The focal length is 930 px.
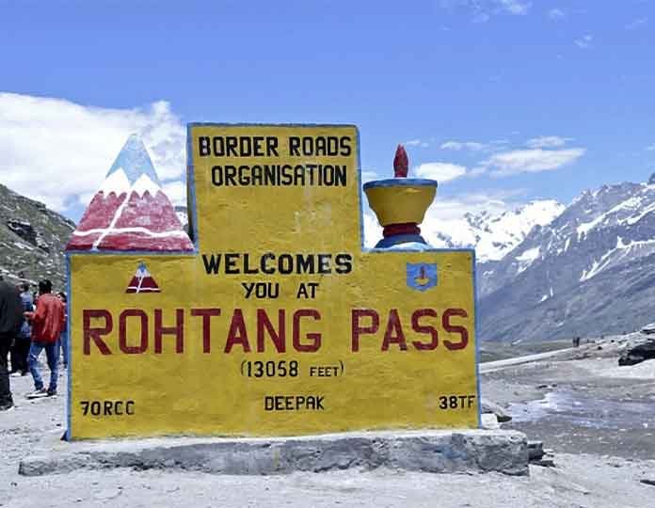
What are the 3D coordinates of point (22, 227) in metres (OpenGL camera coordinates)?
(-16.66, 1.46, -51.00)

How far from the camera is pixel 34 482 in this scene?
8172mm

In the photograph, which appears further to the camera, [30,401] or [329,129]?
[30,401]

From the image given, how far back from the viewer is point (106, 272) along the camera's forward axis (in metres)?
8.92

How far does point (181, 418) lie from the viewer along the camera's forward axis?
8.84 meters

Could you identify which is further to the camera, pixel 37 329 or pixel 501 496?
pixel 37 329

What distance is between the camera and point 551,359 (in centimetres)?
4697

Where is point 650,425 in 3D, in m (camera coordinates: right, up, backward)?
(6.36, -3.38, -18.41)

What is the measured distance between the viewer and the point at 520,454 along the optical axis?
8867 mm

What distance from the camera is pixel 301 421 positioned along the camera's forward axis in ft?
29.4

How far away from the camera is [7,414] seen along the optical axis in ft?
42.9

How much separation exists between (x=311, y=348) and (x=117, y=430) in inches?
78.2

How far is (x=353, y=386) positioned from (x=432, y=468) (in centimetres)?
108

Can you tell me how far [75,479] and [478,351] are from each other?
397 centimetres

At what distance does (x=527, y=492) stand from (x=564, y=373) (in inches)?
1071

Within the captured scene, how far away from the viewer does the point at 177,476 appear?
841cm

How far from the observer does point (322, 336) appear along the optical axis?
911 cm

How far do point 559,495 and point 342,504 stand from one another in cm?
235

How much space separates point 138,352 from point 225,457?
1300 mm

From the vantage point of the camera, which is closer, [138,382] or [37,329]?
[138,382]

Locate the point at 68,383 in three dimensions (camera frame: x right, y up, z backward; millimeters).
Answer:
(-2459, -1227, -8867)
